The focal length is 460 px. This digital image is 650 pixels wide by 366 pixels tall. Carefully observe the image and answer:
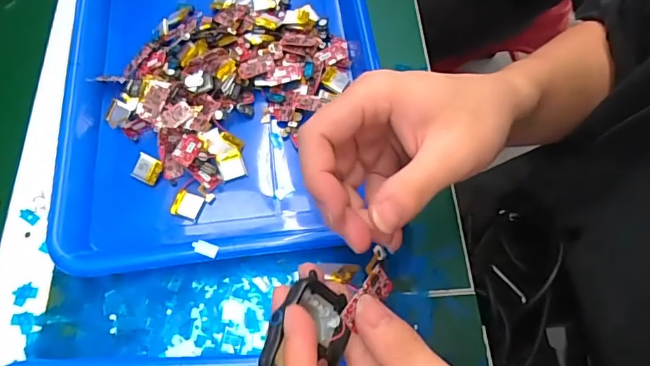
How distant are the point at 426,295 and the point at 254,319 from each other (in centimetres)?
12.2

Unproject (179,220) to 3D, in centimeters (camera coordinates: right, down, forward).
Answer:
(-10.7, 2.7, 34.2)

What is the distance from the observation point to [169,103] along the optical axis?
0.36m

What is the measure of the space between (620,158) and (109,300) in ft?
1.20

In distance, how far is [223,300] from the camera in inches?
12.75

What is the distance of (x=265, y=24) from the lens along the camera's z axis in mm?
387

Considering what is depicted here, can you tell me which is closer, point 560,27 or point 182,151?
point 182,151

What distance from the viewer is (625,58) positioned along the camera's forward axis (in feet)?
1.03

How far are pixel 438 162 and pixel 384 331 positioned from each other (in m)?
0.08

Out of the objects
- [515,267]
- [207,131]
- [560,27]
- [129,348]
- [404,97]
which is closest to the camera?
[404,97]

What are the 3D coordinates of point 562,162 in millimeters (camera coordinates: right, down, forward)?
(188, -17, 364)

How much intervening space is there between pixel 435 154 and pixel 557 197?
207 millimetres

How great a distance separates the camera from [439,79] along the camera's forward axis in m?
0.23

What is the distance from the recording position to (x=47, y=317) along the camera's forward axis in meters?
0.32

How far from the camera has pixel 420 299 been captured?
0.33 metres

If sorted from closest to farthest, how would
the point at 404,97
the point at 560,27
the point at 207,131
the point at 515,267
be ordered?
1. the point at 404,97
2. the point at 207,131
3. the point at 515,267
4. the point at 560,27

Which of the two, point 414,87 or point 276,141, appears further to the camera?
point 276,141

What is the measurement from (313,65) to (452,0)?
379mm

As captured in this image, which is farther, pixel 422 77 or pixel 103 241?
pixel 103 241

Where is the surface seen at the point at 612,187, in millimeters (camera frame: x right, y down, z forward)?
(202, 2, 322)

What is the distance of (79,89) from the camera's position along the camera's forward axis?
365 mm

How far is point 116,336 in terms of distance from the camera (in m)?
0.31

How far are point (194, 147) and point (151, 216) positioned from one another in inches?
2.43
